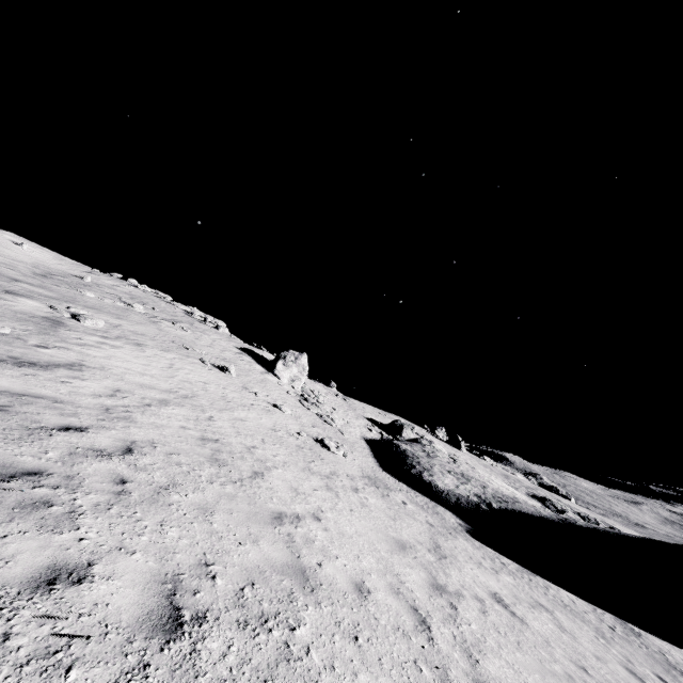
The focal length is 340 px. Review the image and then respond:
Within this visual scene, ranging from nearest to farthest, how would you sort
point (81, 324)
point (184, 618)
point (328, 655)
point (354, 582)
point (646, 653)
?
1. point (184, 618)
2. point (328, 655)
3. point (354, 582)
4. point (646, 653)
5. point (81, 324)

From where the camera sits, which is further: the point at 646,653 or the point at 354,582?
the point at 646,653

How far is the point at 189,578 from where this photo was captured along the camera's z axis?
3.82 m

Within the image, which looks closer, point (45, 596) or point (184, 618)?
point (45, 596)

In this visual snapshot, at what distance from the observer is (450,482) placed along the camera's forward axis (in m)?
20.8

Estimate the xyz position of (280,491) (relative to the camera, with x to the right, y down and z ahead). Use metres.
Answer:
(-1.48, 3.61, 8.21)

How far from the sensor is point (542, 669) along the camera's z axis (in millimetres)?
5793

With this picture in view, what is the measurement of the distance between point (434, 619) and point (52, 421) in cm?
764

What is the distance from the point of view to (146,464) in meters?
6.25

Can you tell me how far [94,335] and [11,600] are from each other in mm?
15016

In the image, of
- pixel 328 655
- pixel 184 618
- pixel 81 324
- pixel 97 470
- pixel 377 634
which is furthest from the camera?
pixel 81 324

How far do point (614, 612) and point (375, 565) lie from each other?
51.4 ft

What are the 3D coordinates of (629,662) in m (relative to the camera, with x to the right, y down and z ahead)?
(7.43, 8.28, 8.82)

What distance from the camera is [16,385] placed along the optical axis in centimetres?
752

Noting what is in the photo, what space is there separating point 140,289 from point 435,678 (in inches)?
1628

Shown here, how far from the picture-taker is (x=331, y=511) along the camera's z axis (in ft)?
28.4

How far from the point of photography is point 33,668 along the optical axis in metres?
2.29

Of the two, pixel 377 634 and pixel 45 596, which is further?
pixel 377 634

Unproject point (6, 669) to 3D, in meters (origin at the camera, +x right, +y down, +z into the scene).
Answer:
(-2.18, 2.14, 2.22)

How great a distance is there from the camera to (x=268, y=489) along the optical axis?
797cm

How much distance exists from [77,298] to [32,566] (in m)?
22.9

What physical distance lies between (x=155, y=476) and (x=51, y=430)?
191cm

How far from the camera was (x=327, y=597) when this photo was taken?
15.5 ft
